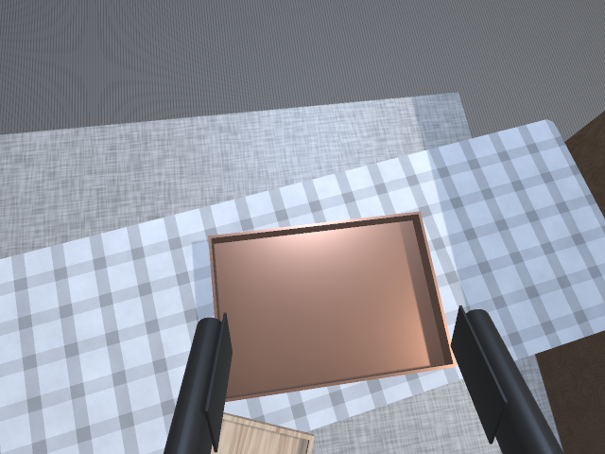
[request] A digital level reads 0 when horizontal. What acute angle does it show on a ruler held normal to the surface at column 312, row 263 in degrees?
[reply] 90°.
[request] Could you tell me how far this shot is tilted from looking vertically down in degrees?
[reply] 18°.
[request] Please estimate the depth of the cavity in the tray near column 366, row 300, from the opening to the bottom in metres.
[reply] 0.022 m.
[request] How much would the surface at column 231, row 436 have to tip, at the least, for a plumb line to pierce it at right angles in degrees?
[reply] 0°.
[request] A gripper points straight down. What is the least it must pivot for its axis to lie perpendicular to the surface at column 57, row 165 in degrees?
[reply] 0°.
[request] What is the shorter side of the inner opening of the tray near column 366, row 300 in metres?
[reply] 0.159 m.
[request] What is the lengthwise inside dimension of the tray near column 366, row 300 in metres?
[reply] 0.227 m.
